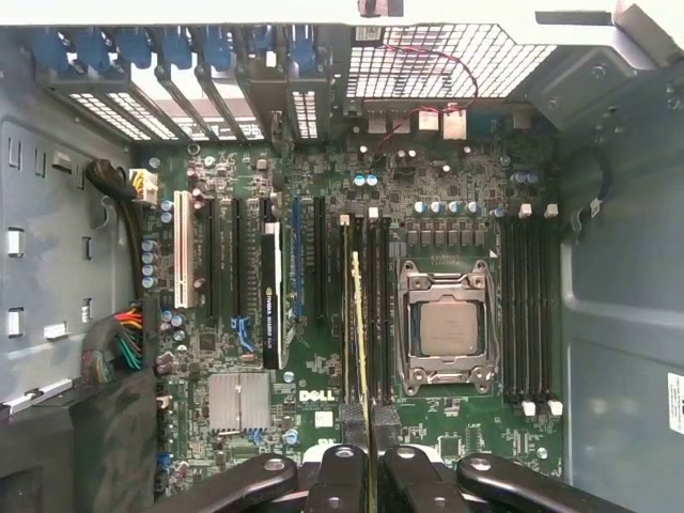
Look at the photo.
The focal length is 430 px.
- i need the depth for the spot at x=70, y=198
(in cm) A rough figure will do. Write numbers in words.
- twenty-five centimetres
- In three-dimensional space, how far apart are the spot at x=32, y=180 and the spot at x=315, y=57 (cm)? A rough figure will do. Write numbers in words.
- sixteen centimetres
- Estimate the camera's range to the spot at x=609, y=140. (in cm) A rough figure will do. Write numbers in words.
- twenty-seven centimetres
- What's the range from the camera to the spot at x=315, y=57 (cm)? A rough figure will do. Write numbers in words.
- twenty-one centimetres
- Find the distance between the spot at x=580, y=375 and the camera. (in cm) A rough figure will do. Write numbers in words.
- thirty-one centimetres
